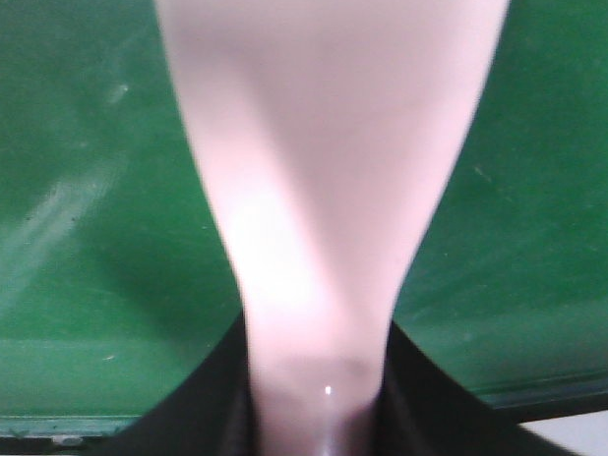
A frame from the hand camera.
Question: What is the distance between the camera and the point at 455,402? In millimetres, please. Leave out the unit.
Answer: 78

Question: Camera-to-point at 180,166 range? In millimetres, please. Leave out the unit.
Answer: 131

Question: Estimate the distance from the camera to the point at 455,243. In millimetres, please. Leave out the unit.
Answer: 150

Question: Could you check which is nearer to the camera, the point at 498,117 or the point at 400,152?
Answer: point at 400,152

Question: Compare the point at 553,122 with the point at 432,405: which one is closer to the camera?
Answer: point at 432,405

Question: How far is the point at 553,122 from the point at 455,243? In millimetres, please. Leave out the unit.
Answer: 44

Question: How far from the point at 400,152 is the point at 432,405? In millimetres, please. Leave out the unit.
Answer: 49

